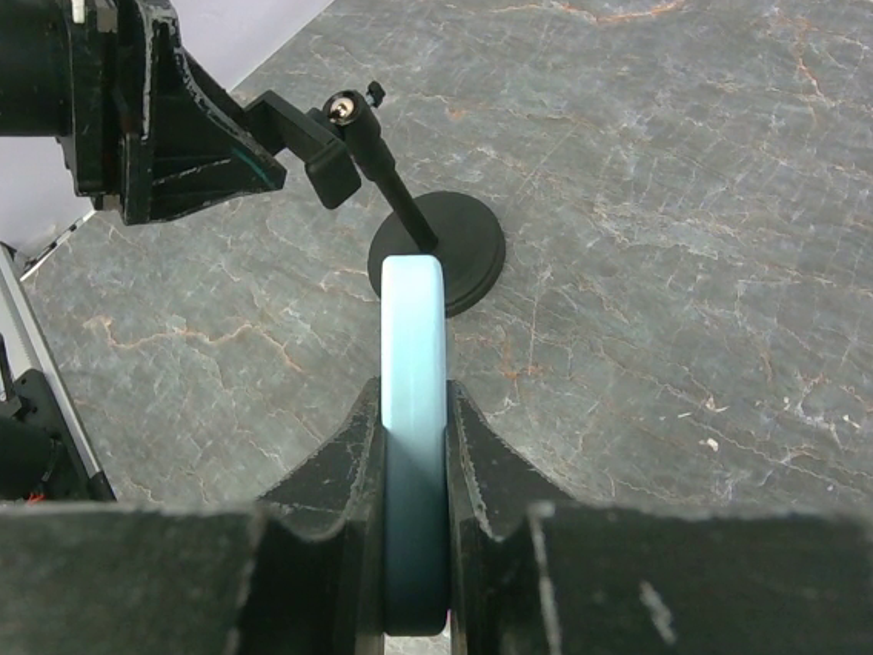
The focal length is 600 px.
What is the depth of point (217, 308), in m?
0.539
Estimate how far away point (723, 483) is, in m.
0.352
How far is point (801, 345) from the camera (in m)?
0.371
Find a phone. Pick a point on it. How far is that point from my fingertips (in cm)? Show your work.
Where the fingertips would meet: at (419, 395), depth ≈ 14.9 cm
Phone: at (412, 388), depth ≈ 11.0 cm
Forward = object depth - fingertip depth = 11.0 - 14.9 = -3.9 cm
Right of the fingertips ≈ -0.1 cm
Down from the fingertips ≈ -0.7 cm
Straight-line distance = √(forward² + right² + down²) = √((-3.9)² + (-0.1)² + (-0.7)²) = 4.0 cm
